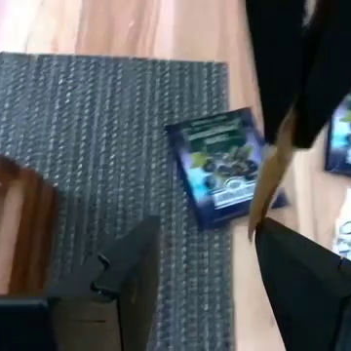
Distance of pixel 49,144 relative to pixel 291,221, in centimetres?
17.4cm
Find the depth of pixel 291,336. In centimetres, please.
7.9cm
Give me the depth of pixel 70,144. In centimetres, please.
22.2cm
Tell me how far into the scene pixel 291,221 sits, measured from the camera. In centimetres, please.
20.9cm
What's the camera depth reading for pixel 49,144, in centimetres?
22.1cm
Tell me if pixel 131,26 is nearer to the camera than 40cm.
yes
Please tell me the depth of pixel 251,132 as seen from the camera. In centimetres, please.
22.5cm
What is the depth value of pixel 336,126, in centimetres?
22.6cm
